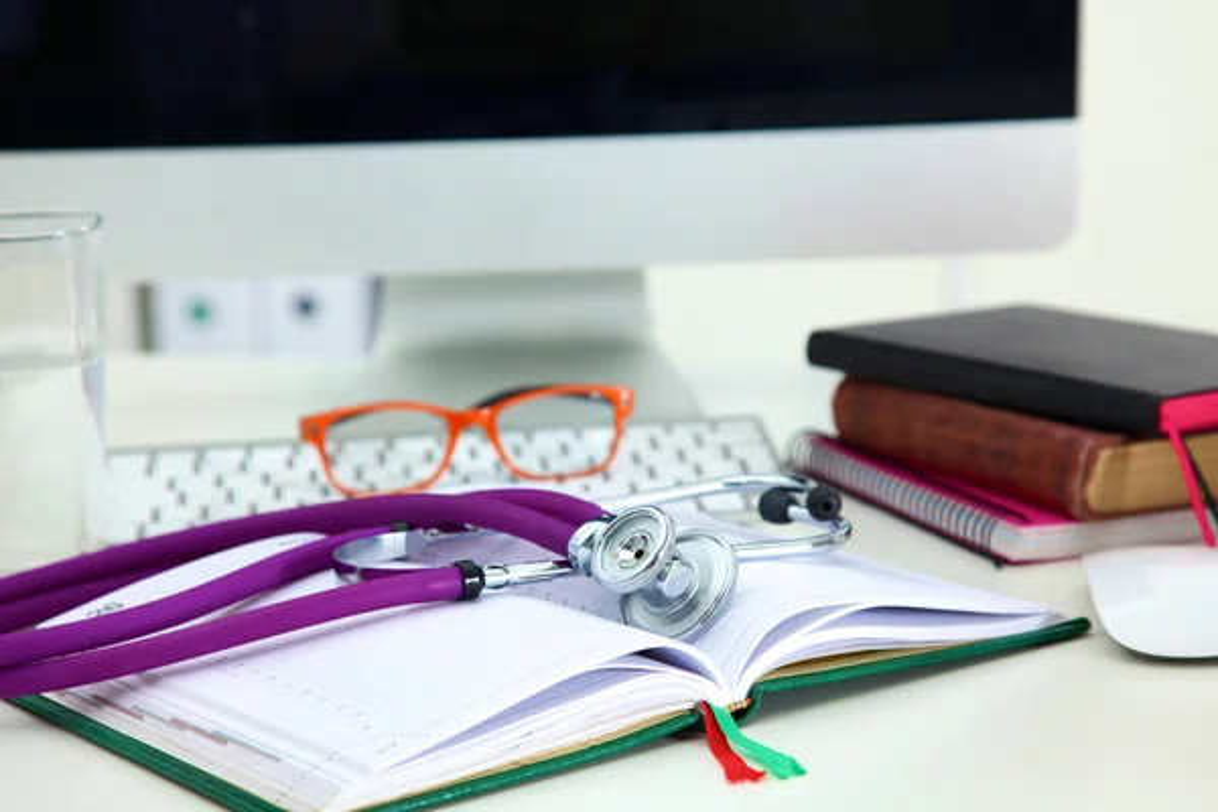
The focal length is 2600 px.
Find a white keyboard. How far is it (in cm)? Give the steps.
Location: (476, 461)
Edge pixels: (110, 492), (774, 455)
Size in the image = sqrt((774 - 110)**2 + (492 - 455)**2) = 665 px
Real size ~ 27.7 cm
Depth = focal length * real size / size in the image = 2600 * 27.7 / 665 = 108.3 cm
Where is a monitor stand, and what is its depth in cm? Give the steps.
Location: (518, 340)
Edge pixels: (376, 335), (656, 344)
Size in the image = sqrt((656 - 376)**2 + (344 - 335)**2) = 280 px
Real size ~ 14.5 cm
Depth = focal length * real size / size in the image = 2600 * 14.5 / 280 = 134.6 cm
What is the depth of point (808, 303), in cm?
181.9
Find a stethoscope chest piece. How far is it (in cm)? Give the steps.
Location: (685, 587)
Edge pixels: (640, 628), (729, 543)
Size in the image = sqrt((729 - 640)**2 + (628 - 543)**2) = 123 px
Real size ~ 4.0 cm
Depth = focal length * real size / size in the image = 2600 * 4.0 / 123 = 84.6 cm
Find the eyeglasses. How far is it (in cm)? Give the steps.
Location: (439, 433)
Edge pixels: (305, 441), (626, 421)
Size in the image = sqrt((626 - 305)**2 + (441 - 421)**2) = 322 px
Real size ~ 13.8 cm
Depth = focal length * real size / size in the image = 2600 * 13.8 / 322 = 111.4 cm
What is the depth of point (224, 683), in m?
0.819
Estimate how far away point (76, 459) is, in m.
1.002
